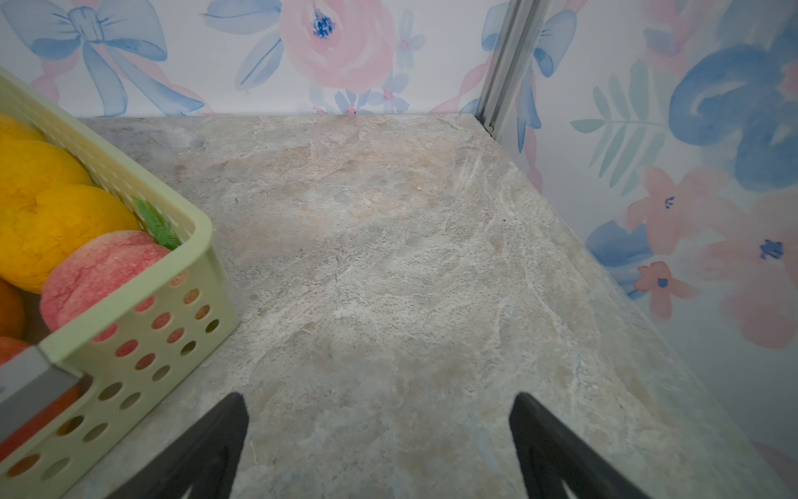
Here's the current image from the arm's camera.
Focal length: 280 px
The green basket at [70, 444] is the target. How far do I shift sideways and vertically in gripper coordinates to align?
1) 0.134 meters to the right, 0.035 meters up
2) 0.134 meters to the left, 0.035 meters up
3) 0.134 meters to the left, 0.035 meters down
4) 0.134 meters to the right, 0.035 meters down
3) 0.134 meters to the left, 0.035 meters down
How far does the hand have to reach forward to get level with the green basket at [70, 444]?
0.008 meters
